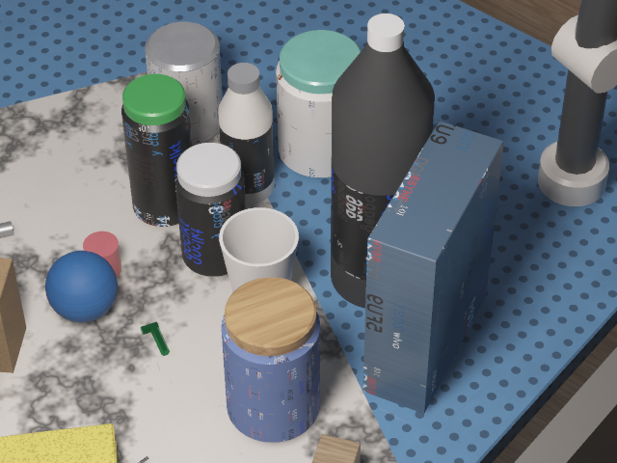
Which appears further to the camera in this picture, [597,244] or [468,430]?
[597,244]

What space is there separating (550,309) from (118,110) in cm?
50.7

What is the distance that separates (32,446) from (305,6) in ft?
2.17

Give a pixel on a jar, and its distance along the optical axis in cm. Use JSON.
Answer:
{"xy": [207, 204], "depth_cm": 152.2}

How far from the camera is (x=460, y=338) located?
60.45 inches

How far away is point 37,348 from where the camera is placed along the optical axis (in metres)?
1.55

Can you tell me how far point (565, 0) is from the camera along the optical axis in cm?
304.2

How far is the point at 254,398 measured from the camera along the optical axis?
1.42m

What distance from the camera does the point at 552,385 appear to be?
152.7cm

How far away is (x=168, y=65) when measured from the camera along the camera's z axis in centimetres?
164.5

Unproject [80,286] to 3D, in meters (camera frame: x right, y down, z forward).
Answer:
(-0.206, 0.050, 1.520)

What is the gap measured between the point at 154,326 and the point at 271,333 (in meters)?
0.20

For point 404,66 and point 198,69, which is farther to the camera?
point 198,69

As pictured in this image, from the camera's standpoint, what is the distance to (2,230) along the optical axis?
1630 mm

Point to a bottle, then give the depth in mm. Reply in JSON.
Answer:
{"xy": [249, 129], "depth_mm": 1593}

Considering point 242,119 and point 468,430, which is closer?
point 468,430

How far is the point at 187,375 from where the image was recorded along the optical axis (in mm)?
1524

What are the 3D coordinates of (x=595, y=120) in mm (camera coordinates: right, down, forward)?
(273, -106, 1595)

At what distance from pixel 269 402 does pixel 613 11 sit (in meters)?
0.46
